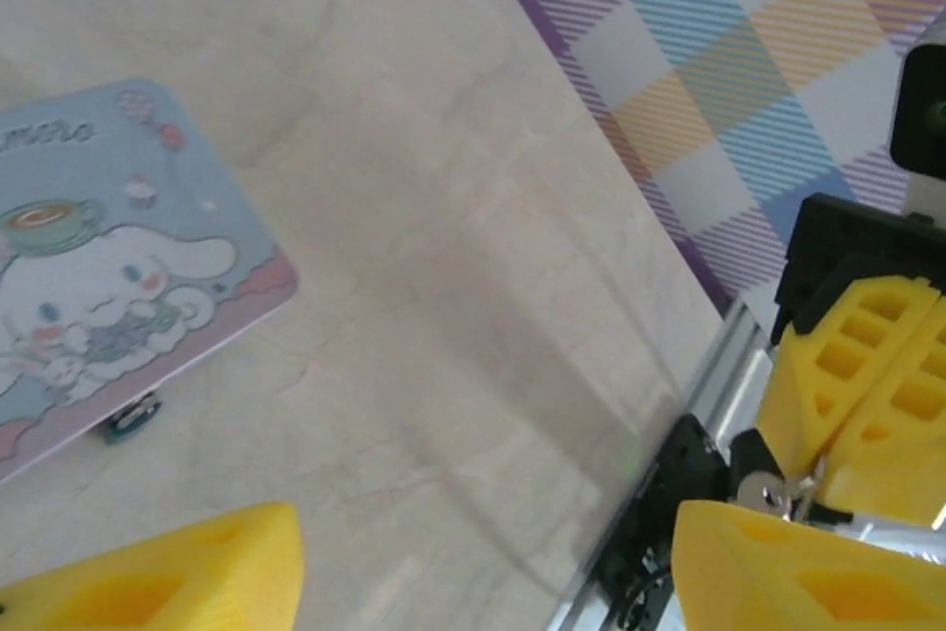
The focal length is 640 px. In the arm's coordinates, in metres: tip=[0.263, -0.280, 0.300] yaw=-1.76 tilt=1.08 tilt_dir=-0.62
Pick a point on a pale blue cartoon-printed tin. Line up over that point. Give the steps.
Pale blue cartoon-printed tin: at (126, 259)
Going straight down, the gripper lands at: (110, 594)
Offset right in the picture ≈ -0.037 m, ignoring height (the point only appears right of the landing spot because of the viewpoint)
Offset up in the picture ≈ 0.127 m
Picture right, in the arm's axes = (cos(yaw), sin(yaw)) = (cos(-1.76), sin(-1.76)) = (-0.188, -0.982)
Picture up, in the arm's axes = (-sin(yaw), cos(yaw)) = (0.982, -0.188)
Move = offset right · picture right + offset up · picture up = -0.037 · (-0.188, -0.982) + 0.127 · (0.982, -0.188) = (0.132, 0.012) m
Target = tip + move = (0.263, -0.280) + (0.132, 0.012) = (0.395, -0.268) m
Distance to move = √(0.132² + 0.012²) = 0.133 m
Lined up before the move (within 0.02 m)? 0.133 ≥ 0.02, so no
